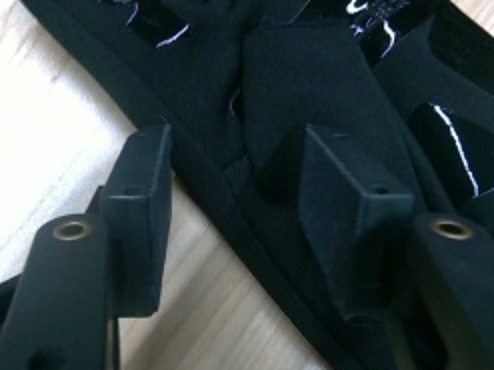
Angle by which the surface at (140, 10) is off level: 9 deg
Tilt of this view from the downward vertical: 20 deg
